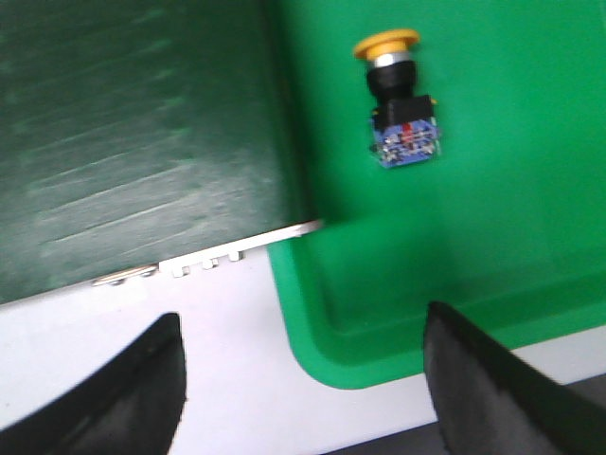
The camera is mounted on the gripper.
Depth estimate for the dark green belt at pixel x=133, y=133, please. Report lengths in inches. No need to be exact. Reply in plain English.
9in from the camera.
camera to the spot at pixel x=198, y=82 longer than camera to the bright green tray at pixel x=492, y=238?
no
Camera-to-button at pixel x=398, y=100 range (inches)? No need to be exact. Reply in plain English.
It's roughly 11in from the lens.
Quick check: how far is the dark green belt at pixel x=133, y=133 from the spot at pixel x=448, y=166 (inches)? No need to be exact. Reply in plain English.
They're about 7in apart.
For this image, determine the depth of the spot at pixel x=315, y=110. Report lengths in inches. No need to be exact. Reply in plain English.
Roughly 12in.
